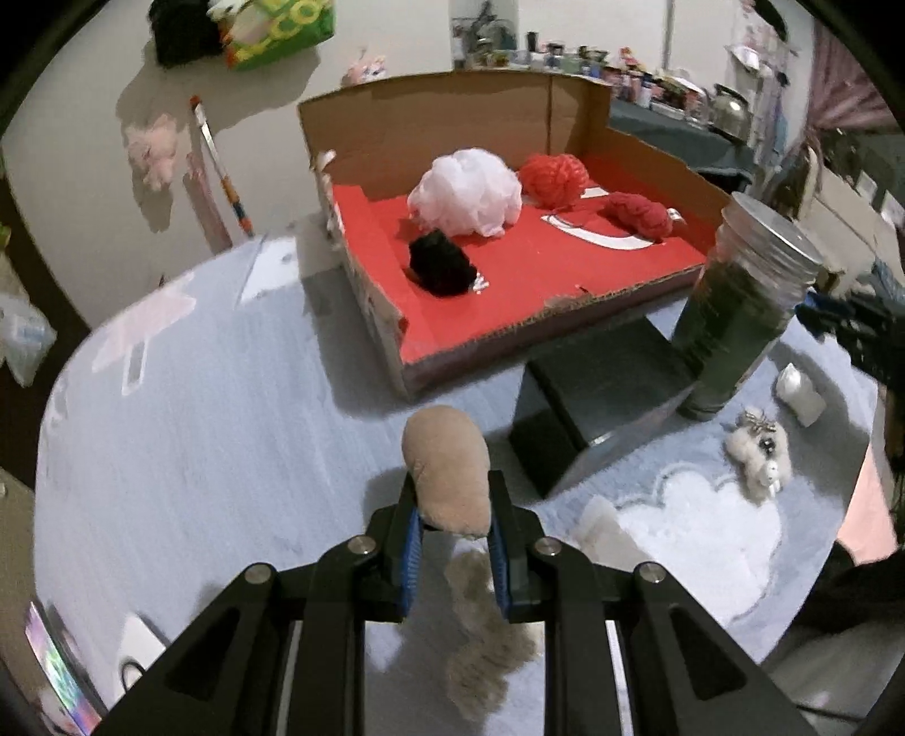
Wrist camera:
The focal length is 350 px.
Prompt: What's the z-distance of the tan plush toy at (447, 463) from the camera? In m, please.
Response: 0.104 metres

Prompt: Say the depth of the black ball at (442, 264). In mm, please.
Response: 216 millimetres

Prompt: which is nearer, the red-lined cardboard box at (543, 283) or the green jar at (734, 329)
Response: The green jar

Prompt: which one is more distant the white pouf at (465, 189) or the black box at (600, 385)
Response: The white pouf

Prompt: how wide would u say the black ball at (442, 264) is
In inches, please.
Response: 1.4 inches

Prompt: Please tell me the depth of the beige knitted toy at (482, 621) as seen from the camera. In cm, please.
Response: 11.8 centimetres

